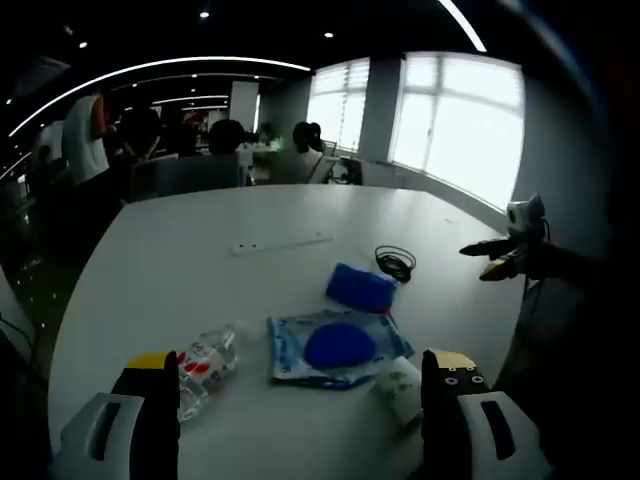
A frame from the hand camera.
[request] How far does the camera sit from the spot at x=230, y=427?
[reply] 0.182m
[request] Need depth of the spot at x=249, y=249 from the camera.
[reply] 0.501m
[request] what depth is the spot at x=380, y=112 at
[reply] 2.365m
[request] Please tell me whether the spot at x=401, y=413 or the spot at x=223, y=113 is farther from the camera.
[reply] the spot at x=223, y=113
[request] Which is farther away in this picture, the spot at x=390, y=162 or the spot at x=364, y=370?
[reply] the spot at x=390, y=162
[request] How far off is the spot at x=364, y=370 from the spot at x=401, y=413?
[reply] 0.089m
